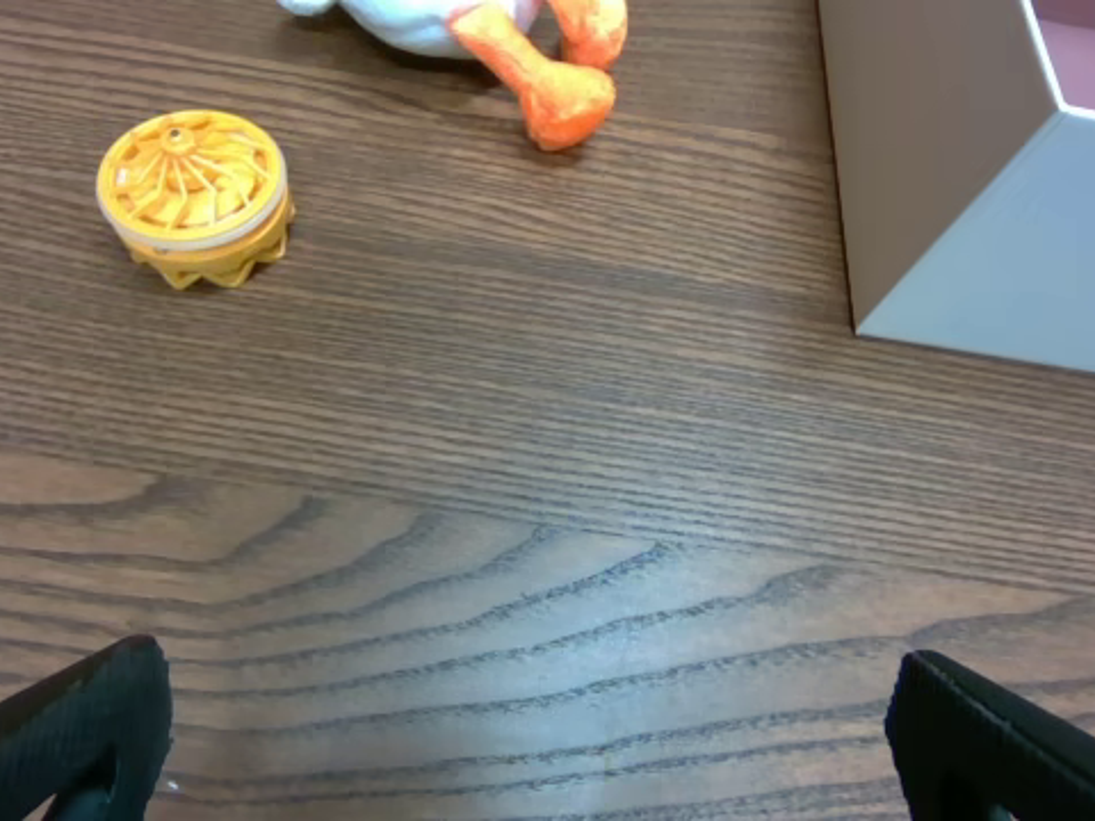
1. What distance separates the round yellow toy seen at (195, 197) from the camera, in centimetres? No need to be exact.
20 cm
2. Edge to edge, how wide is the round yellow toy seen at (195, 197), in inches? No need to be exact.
2 in
